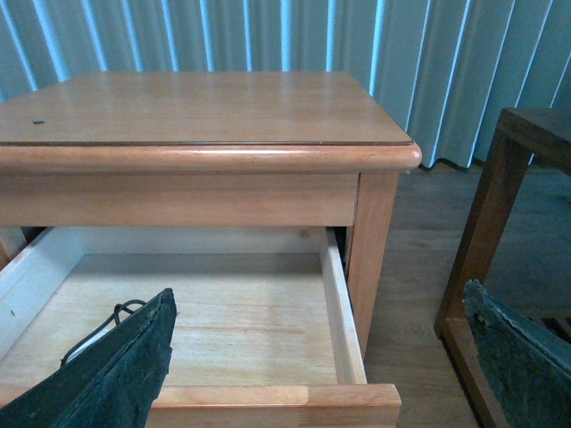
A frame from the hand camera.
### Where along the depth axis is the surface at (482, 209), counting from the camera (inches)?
23.2 in.

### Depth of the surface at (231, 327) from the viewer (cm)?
39.5 cm.

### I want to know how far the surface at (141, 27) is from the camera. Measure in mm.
1164 mm.

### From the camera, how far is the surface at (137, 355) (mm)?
78 mm.

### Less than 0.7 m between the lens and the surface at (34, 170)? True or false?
True.

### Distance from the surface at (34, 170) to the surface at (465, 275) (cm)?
68.0 cm.

